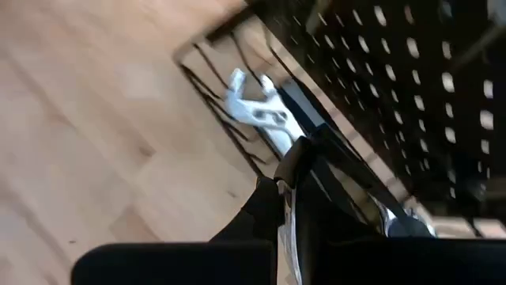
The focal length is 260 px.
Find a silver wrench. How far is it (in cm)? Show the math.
Location: (257, 107)
Opposite edges: (246, 124), (278, 94)
Span in pixels = √((278 - 246)² + (124 - 94)²) = 44 px
True span ≈ 4.2 cm
Depth = focal length · true span / span in pixels = 260 · 4.2 / 44 = 24.8 cm
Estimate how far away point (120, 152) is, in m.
0.279
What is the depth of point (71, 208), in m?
0.267
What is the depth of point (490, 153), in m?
0.135
